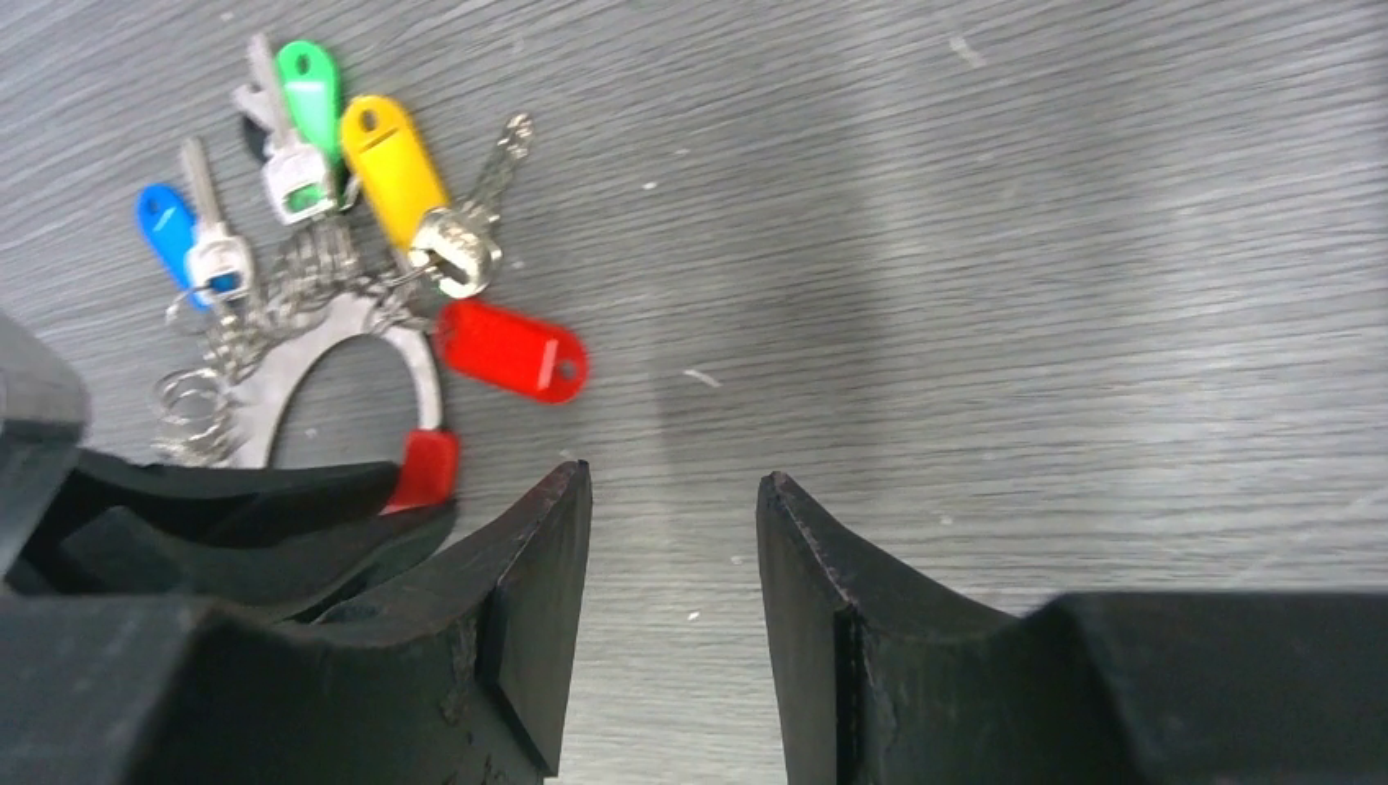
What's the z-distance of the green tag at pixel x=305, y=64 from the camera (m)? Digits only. 0.203
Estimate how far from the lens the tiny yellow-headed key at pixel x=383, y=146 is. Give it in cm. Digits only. 19.7
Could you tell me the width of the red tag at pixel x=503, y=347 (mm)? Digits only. 21
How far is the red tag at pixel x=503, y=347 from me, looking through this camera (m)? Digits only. 0.200
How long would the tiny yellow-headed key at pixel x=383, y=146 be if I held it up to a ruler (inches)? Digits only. 1.5
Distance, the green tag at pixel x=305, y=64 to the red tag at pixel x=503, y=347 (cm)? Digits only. 10.1
